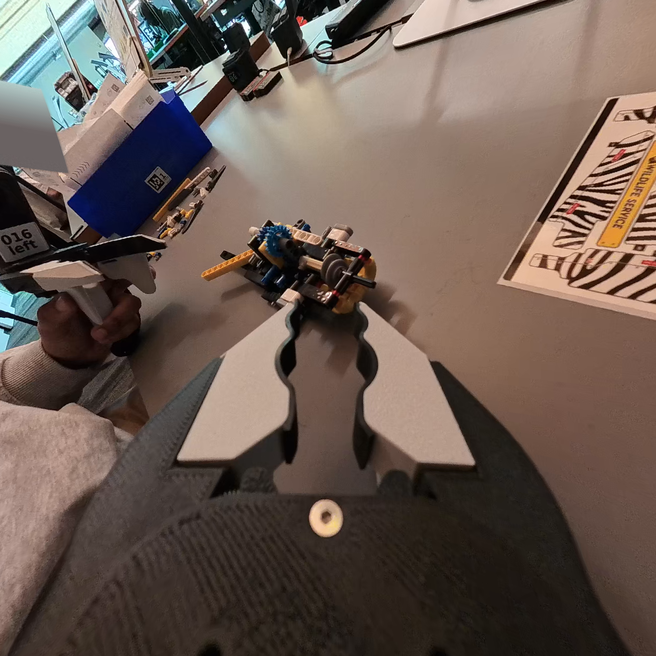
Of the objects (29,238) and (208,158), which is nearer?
(29,238)

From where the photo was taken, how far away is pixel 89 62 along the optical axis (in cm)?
411.3

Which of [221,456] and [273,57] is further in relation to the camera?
[273,57]

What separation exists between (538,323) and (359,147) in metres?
0.258

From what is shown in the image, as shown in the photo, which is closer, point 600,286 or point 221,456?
point 221,456

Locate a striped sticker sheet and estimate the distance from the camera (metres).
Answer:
(596,213), 0.147 metres

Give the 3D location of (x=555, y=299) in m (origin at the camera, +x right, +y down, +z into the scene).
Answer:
(0.114, -0.014, 0.138)

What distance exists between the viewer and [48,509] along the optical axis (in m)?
0.175

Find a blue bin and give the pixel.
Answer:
[142, 177]

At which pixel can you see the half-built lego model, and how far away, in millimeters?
[312,264], 182 millimeters

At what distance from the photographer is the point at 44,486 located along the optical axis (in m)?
0.184

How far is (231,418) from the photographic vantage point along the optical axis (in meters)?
0.073

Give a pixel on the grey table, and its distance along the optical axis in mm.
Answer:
(443, 199), 204 mm

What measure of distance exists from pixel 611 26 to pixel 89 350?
1.786 feet

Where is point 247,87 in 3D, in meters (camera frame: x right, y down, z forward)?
(-0.177, -0.527, 0.603)

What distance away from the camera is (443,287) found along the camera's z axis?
0.562ft

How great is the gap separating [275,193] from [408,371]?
32.1 centimetres

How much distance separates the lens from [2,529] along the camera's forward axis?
167mm

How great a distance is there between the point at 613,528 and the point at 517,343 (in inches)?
2.95

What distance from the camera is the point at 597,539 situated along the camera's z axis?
97 mm

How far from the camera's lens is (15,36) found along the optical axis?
12.453ft
